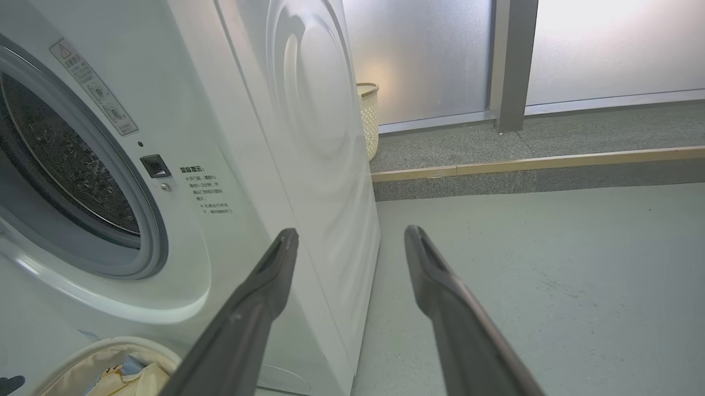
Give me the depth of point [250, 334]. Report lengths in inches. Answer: 2.7 inches
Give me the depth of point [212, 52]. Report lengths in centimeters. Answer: 18.8 centimeters
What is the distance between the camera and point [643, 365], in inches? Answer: 16.8 inches
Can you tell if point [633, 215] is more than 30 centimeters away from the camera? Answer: yes
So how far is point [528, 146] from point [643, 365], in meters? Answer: 0.664 meters
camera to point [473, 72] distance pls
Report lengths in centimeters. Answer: 106.8 centimeters
